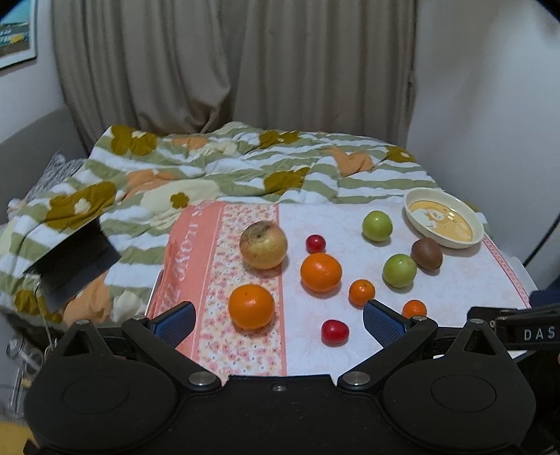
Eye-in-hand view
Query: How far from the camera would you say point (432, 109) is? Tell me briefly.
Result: The camera is 112.1 cm from point (432, 109).
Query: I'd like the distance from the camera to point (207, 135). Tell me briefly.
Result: 128.2 cm, roughly.
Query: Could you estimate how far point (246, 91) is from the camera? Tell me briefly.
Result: 132.4 cm.
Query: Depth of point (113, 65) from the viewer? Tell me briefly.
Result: Roughly 100.2 cm.
